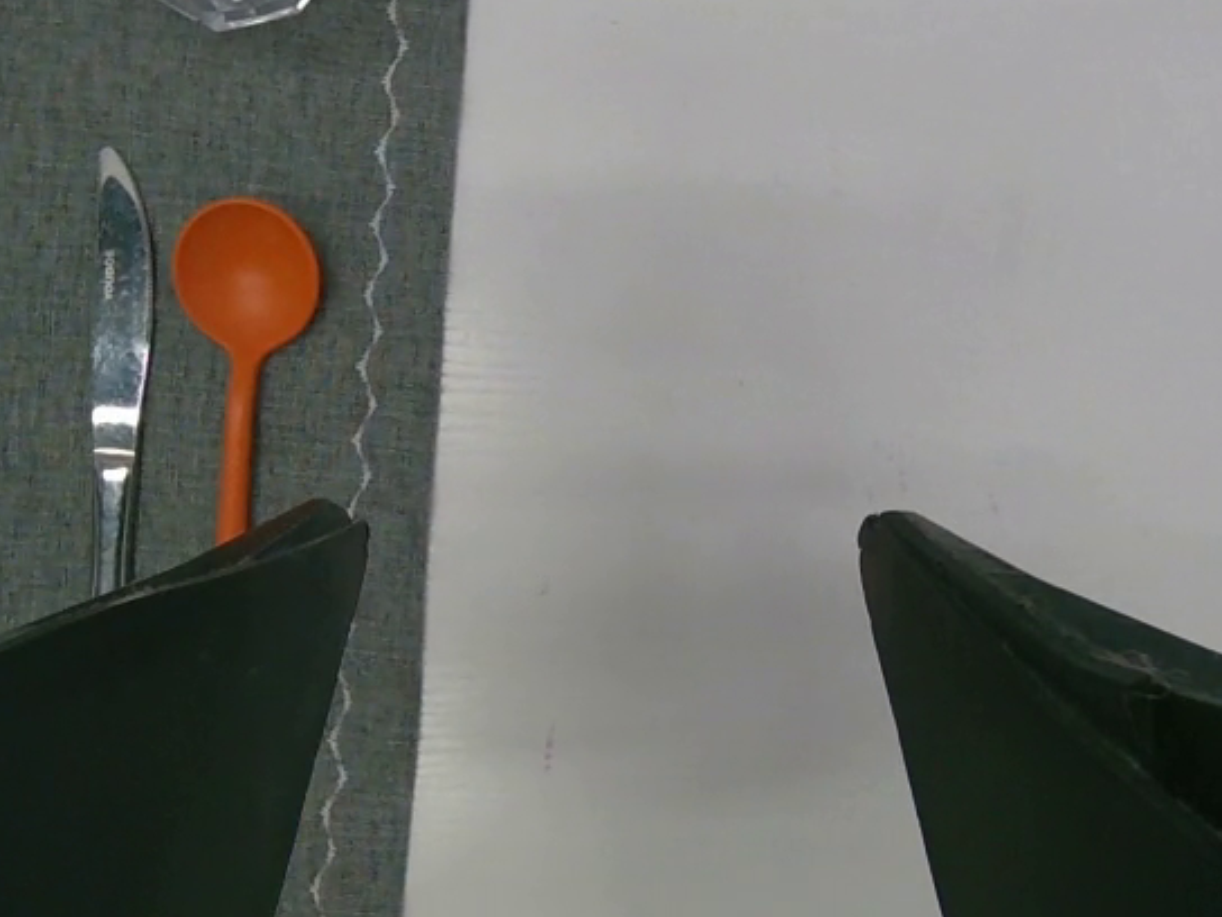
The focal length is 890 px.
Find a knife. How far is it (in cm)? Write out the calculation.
Pixel: (126, 252)
Edges: (93, 371), (147, 373)
Apparent size = √((147 − 93)² + (373 − 371)²) = 54 px
Physical size ≈ 1.5 cm
Depth = focal length × physical size ÷ apparent size = 890 × 1.5 ÷ 54 = 24.7 cm
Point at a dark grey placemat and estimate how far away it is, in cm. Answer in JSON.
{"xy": [61, 66], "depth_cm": 25.9}
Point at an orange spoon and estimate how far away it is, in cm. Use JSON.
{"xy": [248, 268], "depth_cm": 25.4}
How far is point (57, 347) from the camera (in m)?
0.26
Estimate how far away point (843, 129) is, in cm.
29.4
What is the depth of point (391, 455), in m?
0.27
